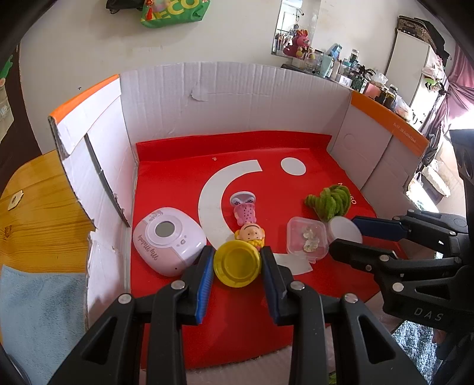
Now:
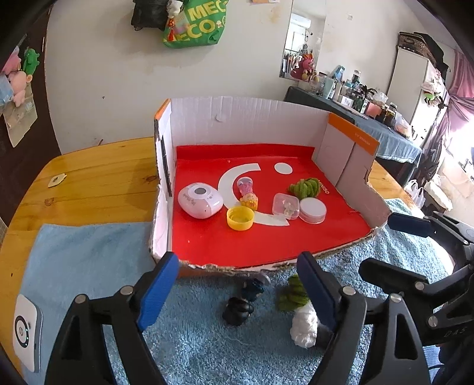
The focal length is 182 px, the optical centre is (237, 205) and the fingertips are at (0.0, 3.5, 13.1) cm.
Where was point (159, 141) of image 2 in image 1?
[81, 152]
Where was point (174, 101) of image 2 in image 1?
[125, 76]
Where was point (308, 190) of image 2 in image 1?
[337, 207]
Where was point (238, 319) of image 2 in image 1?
out of view
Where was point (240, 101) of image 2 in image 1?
[229, 67]
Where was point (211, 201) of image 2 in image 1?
[184, 249]
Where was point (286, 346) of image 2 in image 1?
out of view
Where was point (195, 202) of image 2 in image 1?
[156, 254]
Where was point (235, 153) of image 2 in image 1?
[223, 147]
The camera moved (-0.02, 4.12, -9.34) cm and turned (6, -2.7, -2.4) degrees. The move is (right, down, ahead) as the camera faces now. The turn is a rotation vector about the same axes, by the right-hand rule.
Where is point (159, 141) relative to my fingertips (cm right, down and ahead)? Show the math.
Same point in image 1: (81, 152)
Lens distortion: too large to triangulate
Estimated depth ≈ 15.9 cm
Right of the camera ≈ -7.6 cm
Down from the camera ≈ -6.2 cm
Offset = (right, down, depth) − fingertips = (-7.6, -6.2, 15.9) − (0.0, 3.5, 13.1) = (-7.6, -9.7, 2.8) cm
Between the fingers? no
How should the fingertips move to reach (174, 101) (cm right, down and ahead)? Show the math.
Same point in image 1: (125, 76)
Lens distortion: too large to triangulate
Estimated depth ≈ 21.9 cm
Right of the camera ≈ -9.0 cm
Down from the camera ≈ -14.8 cm
Offset = (right, down, depth) − fingertips = (-9.0, -14.8, 21.9) − (0.0, 3.5, 13.1) = (-9.0, -18.3, 8.8) cm
Between the fingers? no
